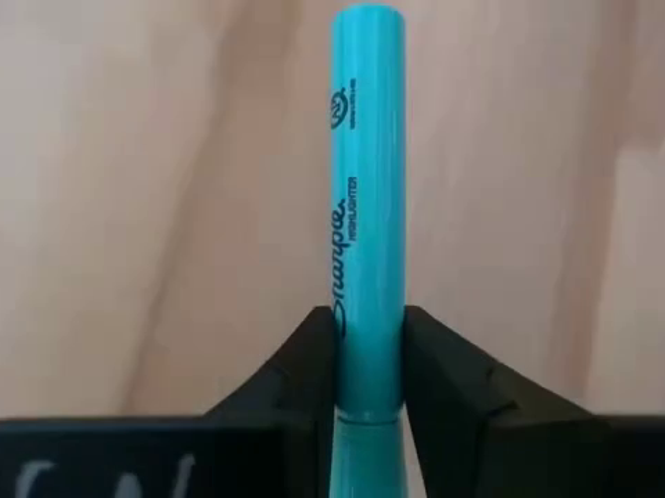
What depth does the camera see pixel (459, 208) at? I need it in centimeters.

14.7 cm or so.

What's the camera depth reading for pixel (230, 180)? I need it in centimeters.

14.4 cm, roughly.

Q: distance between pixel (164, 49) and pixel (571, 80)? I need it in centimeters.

Roughly 14.1 cm in a straight line.

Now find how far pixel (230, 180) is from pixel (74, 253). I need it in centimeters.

5.3 cm or so.

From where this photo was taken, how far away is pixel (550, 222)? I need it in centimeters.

That's 14.9 cm.

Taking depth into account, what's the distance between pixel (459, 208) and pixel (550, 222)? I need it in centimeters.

Around 3.1 cm, point to point.

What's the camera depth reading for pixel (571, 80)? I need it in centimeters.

Close to 15.7 cm.

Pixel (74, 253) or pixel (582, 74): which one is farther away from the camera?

Farther: pixel (582, 74)

